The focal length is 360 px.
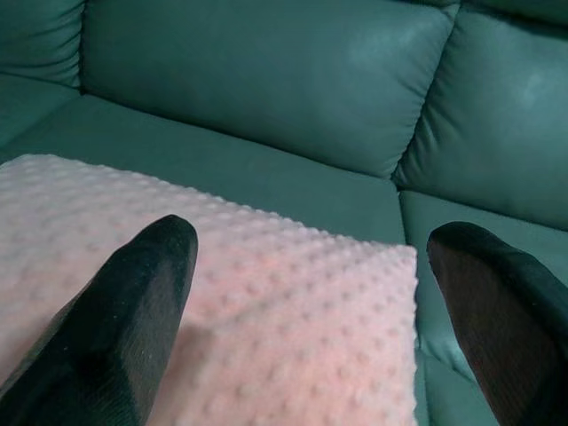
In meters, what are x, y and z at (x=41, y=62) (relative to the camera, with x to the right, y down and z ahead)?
(-0.369, -0.230, 0.544)

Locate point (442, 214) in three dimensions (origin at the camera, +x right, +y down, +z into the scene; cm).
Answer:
(24.7, 0.2, 55.7)

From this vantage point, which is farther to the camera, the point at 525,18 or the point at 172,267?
the point at 525,18

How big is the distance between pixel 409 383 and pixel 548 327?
0.234 m

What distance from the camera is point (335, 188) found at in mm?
530

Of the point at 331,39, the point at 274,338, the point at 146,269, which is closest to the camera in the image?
the point at 146,269

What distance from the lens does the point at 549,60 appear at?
0.523 metres

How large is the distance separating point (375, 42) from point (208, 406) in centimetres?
51.3

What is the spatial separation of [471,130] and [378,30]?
0.206 m

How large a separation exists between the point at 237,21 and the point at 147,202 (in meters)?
0.343

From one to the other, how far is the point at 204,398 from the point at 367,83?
1.573 ft

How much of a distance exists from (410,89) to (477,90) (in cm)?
9.8

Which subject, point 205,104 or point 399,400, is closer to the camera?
point 399,400

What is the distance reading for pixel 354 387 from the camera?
0.235 metres

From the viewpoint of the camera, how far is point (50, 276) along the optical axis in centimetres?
22.8

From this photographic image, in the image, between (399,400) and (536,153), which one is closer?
(399,400)

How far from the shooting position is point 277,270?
268 mm

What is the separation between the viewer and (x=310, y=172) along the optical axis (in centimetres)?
54.1

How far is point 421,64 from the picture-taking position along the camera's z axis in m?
0.543

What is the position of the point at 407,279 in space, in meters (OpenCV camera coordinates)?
(0.111, 0.059, 0.321)

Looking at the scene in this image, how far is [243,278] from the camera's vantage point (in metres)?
0.252

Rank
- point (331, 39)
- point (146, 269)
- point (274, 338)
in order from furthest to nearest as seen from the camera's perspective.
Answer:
point (331, 39) > point (274, 338) > point (146, 269)

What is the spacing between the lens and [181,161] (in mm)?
481
